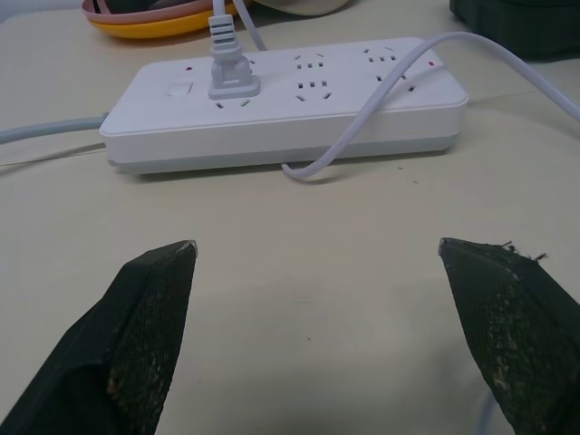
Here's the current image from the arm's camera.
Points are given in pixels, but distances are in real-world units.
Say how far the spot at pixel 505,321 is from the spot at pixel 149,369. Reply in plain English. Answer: 2.8 inches
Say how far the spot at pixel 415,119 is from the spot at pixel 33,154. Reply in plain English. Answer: 9.9 inches
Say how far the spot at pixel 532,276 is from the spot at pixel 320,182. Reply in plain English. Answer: 5.3 inches
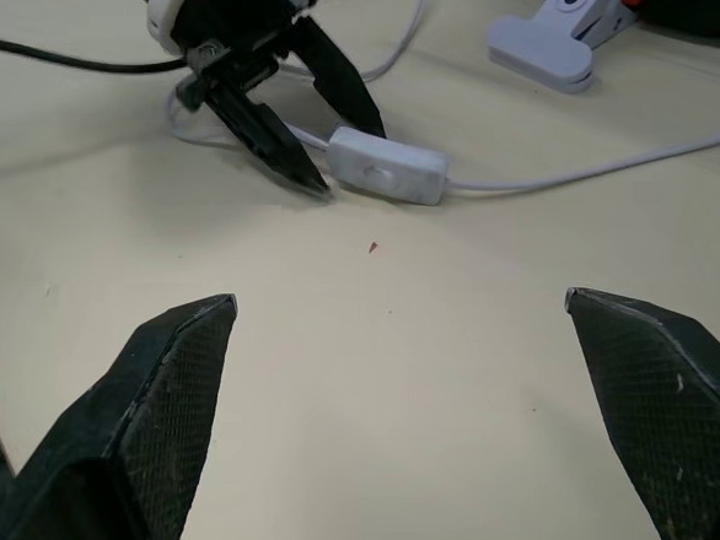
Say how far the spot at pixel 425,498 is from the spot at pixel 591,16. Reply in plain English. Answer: 12.4 inches
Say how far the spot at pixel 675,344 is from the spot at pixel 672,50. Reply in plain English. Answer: 13.5 inches
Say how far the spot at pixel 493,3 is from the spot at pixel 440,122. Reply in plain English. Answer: 6.4 inches
